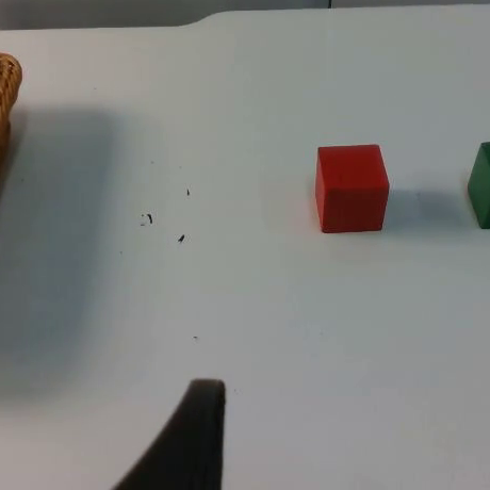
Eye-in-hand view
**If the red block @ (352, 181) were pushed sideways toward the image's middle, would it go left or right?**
Left

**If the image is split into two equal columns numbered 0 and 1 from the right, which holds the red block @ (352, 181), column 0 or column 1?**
Column 0

